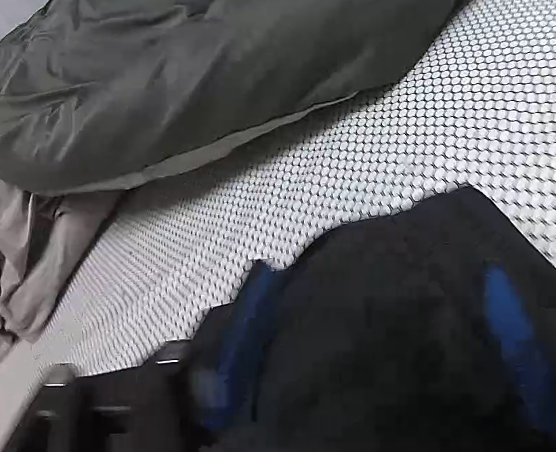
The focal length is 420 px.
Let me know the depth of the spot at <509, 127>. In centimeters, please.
25.0 cm
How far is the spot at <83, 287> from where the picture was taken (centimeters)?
59.4 cm
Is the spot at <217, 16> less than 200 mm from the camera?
no
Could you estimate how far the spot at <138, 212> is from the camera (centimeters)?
59.2 cm
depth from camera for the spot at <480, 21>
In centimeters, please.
32.3 cm
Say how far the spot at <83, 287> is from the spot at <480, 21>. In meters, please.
0.633 m
